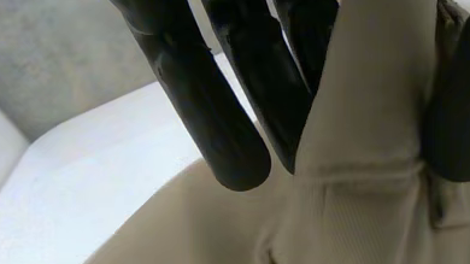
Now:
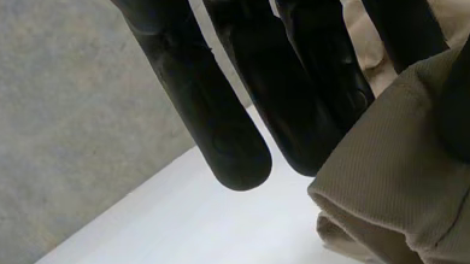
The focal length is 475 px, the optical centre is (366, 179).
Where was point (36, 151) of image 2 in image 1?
[83, 11]
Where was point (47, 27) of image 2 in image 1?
out of view
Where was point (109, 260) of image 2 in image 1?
[145, 157]
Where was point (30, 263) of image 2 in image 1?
[62, 119]
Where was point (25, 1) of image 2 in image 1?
out of view
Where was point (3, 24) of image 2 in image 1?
out of view
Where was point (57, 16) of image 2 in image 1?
out of view
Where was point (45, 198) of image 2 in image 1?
[85, 60]
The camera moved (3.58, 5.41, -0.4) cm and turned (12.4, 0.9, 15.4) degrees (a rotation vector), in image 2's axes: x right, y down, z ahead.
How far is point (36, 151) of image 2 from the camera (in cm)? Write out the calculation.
Match in image 1: (83, 11)
Lens distortion: small
With the camera's turn undone = (83, 11) rotated by (-12.4, -0.9, -15.4) degrees = (62, 196)
Shift in y = 196 − 151 = 45 px
Pixels from centre = 196 − 179 = 17 px
Depth = (focal length × move down − pixels from centre × move ahead) / shift = (475 × 5.41 − 17 × (-0.4)) / 45 = (2569.75 − (-6.8)) / 45 = 2576.55 / 45 = 57.3 cm
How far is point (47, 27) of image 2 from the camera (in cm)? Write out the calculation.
Match in image 1: out of view, so can't triangulate
Depth ≈ 55.8 cm
